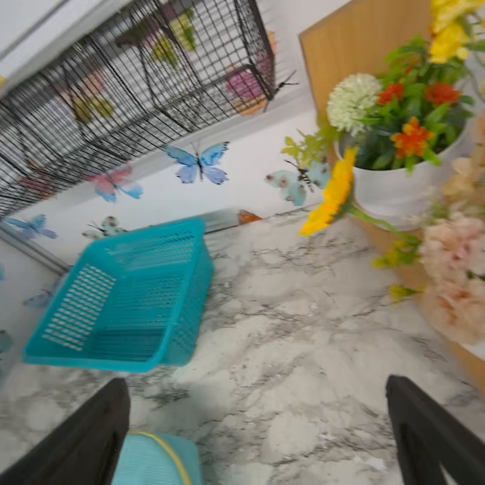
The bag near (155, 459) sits twenty-eight centimetres from the gripper's fingertips.
